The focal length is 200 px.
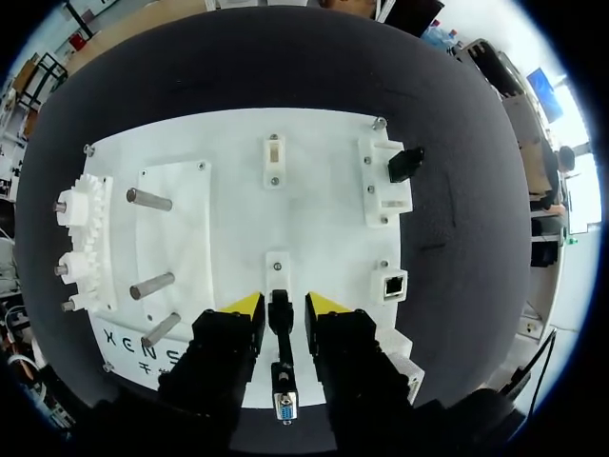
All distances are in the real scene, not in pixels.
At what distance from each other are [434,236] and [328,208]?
111 mm

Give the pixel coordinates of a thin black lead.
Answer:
(283,367)

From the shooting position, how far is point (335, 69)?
0.154 metres

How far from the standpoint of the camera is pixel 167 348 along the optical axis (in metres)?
0.115

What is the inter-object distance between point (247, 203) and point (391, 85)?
193 millimetres

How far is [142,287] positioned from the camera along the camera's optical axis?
0.257 ft

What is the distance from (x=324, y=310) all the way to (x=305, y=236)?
5.4cm

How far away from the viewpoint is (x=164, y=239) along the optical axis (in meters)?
0.118

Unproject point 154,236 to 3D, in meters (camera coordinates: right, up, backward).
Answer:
(-0.097, -0.010, -0.117)

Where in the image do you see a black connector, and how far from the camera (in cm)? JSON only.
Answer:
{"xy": [279, 314], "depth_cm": 10.3}

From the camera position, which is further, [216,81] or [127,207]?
[216,81]

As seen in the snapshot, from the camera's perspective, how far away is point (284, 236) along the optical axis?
132mm

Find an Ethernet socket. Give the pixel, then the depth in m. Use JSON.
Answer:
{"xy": [393, 283], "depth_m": 0.121}

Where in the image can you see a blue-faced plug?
(284, 405)

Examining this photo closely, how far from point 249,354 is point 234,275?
66mm

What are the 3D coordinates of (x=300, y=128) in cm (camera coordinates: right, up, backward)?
(0.5, 7.0, -13.8)

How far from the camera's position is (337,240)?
0.136 m

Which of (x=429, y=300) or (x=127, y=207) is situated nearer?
(x=127, y=207)

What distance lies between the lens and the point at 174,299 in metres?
0.116

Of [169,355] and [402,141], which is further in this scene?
[402,141]

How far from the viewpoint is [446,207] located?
0.519ft
